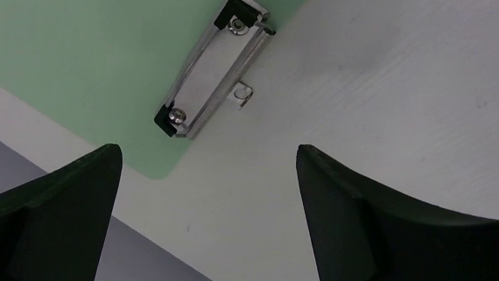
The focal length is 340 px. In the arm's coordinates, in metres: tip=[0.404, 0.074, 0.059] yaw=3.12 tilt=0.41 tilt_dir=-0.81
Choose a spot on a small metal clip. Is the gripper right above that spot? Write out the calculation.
Small metal clip: at (228, 48)
Where the gripper would land: (239, 90)
Error right in the image: about -0.007 m
Error up in the image: about 0.025 m
Image right, in the arm's axes = (cos(yaw), sin(yaw)) = (cos(3.12), sin(3.12)) = (-1.000, 0.022)
Image up, in the arm's axes = (-sin(yaw), cos(yaw)) = (-0.022, -1.000)
Move = error right * image right + error up * image up = -0.007 * (-1.000, 0.022) + 0.025 * (-0.022, -1.000) = (0.006, -0.025) m
New position = tip + move = (0.404, 0.074) + (0.006, -0.025) = (0.410, 0.049) m
Length of the move = sqrt(0.006^2 + (-0.025)^2) = 0.026 m
Lined up (within 0.02 m)? 0.026 >= 0.02, so no
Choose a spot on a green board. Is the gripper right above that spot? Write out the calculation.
Green board: at (77, 3)
Where the gripper would land: (239, 90)
Error right in the image: about -0.093 m
Error up in the image: about 0.043 m
Image right, in the arm's axes = (cos(yaw), sin(yaw)) = (cos(3.12), sin(3.12)) = (-1.000, 0.022)
Image up, in the arm's axes = (-sin(yaw), cos(yaw)) = (-0.022, -1.000)
Move = error right * image right + error up * image up = -0.093 * (-1.000, 0.022) + 0.043 * (-0.022, -1.000) = (0.092, -0.045) m
New position = tip + move = (0.404, 0.074) + (0.092, -0.045) = (0.496, 0.029) m
Length of the move = sqrt(0.092^2 + (-0.045)^2) = 0.102 m
Lined up (within 0.02 m)? 0.102 >= 0.02, so no
